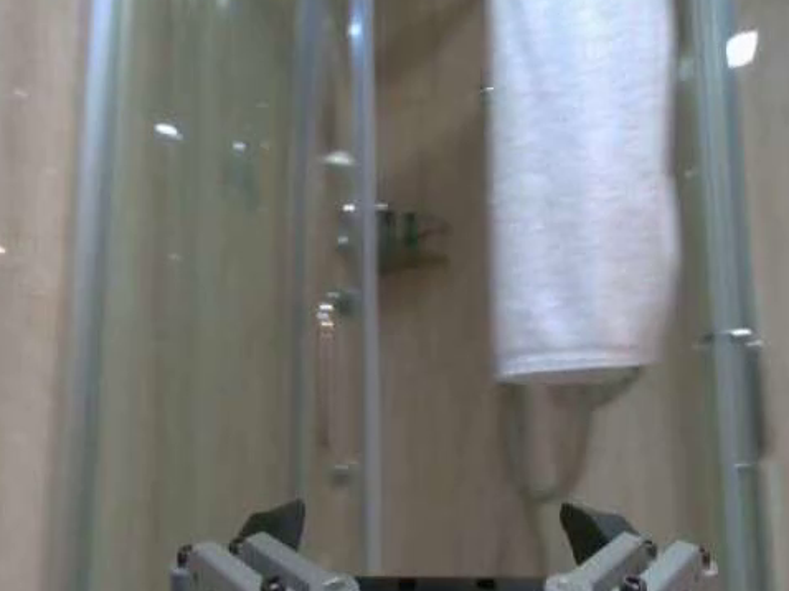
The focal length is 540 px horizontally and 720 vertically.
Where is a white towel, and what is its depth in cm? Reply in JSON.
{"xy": [583, 203], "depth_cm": 44.4}
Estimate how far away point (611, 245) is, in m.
0.438
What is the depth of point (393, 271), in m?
1.465
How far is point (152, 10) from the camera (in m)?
0.810
